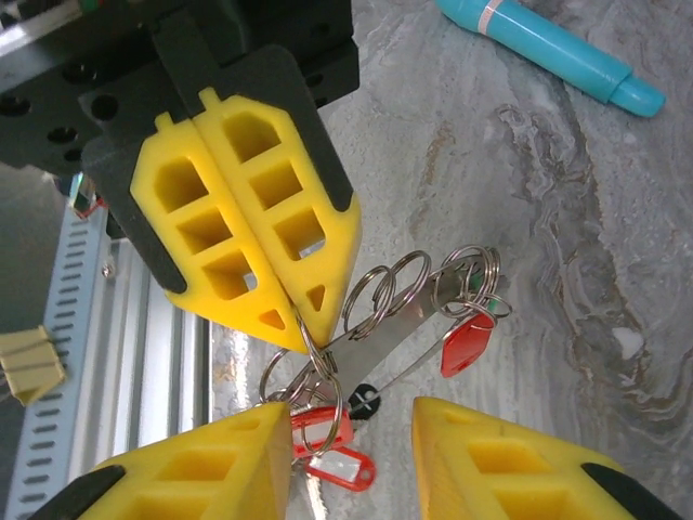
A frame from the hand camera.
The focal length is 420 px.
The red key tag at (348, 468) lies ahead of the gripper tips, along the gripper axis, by 12 centimetres.
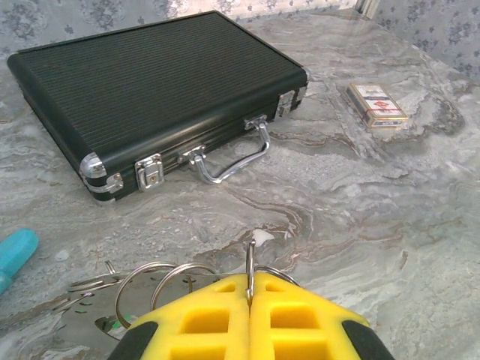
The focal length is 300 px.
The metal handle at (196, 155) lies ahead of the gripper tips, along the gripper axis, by 22 centimetres.
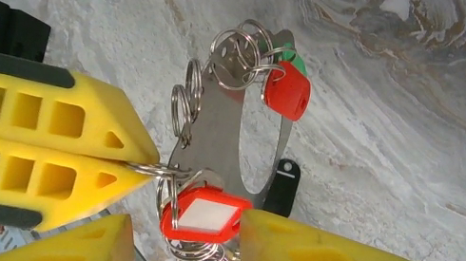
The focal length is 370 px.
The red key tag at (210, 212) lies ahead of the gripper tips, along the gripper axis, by 3 centimetres.
